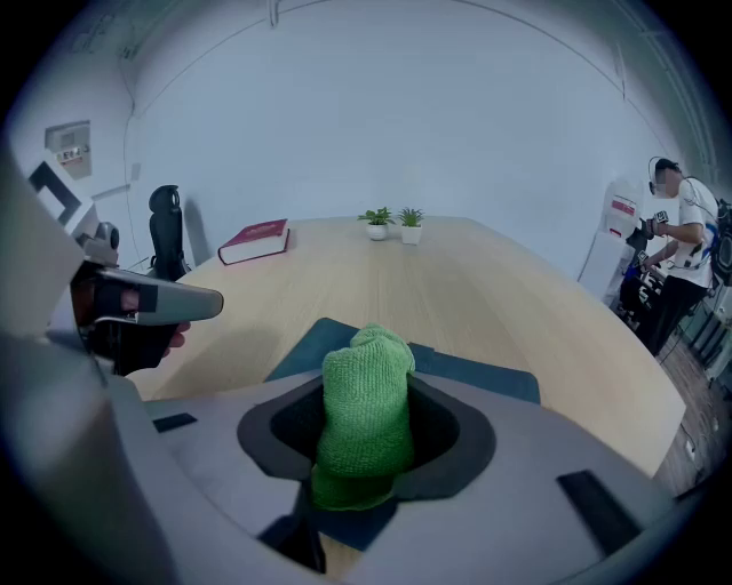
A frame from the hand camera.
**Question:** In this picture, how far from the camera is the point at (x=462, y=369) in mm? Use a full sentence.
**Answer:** The camera's distance to the point at (x=462, y=369) comes out to 119 millimeters.

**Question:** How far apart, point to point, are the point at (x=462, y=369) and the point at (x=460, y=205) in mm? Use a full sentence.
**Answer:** The vector from the point at (x=462, y=369) to the point at (x=460, y=205) has a length of 918 millimeters.

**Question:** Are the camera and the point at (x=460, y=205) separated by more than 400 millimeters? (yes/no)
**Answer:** Yes

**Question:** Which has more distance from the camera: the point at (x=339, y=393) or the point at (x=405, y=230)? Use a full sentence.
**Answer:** Between the point at (x=405, y=230) and the point at (x=339, y=393), the object deeper in the scene is the point at (x=405, y=230).

